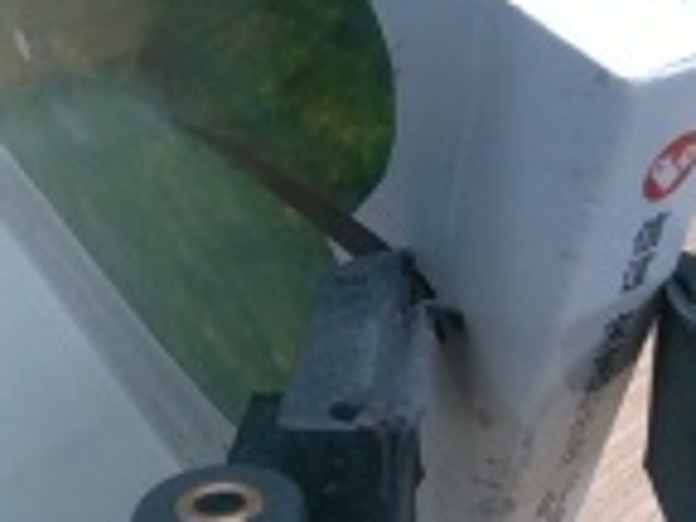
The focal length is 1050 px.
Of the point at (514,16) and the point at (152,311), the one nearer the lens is the point at (514,16).
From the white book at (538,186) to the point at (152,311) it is 11.7 centimetres.
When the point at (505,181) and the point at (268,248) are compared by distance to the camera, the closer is the point at (505,181).
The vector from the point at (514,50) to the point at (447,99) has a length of 0.9 centimetres.
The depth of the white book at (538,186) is 7.9 centimetres.
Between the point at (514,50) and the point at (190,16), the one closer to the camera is the point at (514,50).
